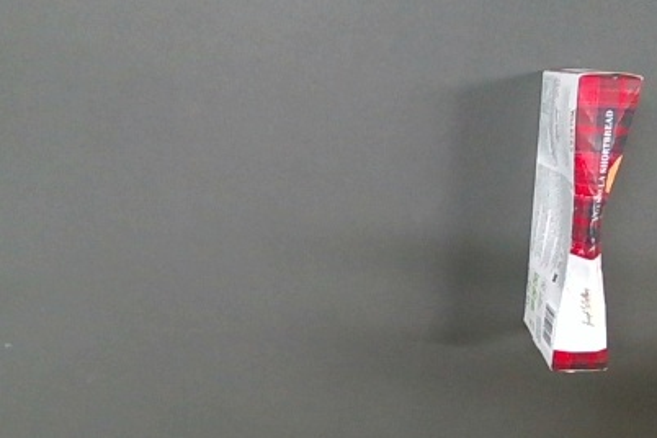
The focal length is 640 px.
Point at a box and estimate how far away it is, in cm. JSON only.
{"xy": [585, 105], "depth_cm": 40.4}
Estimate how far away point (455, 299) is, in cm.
55.4
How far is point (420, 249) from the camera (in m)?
0.543
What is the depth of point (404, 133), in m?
0.517
